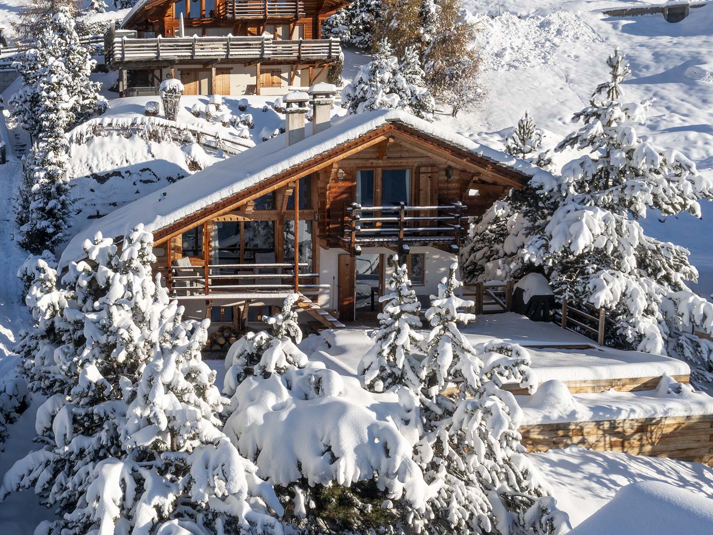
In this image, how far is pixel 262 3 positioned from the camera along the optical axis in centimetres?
4368

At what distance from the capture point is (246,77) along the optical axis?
144 ft

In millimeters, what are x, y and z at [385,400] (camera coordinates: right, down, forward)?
(453, 2092, 12714)

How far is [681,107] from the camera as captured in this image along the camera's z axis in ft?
159

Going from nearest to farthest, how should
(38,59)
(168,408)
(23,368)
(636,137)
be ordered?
(168,408)
(23,368)
(636,137)
(38,59)

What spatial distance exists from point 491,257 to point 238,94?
24777 mm

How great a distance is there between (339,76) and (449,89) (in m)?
6.53

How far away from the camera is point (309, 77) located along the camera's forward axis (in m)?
45.3

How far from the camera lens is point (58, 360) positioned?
40.9 ft

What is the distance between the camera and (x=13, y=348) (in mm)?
16186

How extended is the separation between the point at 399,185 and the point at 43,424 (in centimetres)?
1198

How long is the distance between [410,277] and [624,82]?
3654cm

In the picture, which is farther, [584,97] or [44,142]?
[584,97]

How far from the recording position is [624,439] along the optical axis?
16.9 m

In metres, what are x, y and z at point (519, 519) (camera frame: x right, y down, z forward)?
(2.59, 4.00, 12.84)

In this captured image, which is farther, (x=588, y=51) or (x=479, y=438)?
(x=588, y=51)

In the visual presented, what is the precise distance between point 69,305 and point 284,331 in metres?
3.48

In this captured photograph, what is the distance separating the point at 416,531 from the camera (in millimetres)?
12100

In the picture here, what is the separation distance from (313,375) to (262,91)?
3340cm

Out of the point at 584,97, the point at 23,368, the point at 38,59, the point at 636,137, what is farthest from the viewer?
the point at 584,97

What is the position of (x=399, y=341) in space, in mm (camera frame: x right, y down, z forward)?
(674, 1167, 12790)

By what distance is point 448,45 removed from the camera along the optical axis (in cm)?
4626

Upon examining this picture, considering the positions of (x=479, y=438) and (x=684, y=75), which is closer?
(x=479, y=438)
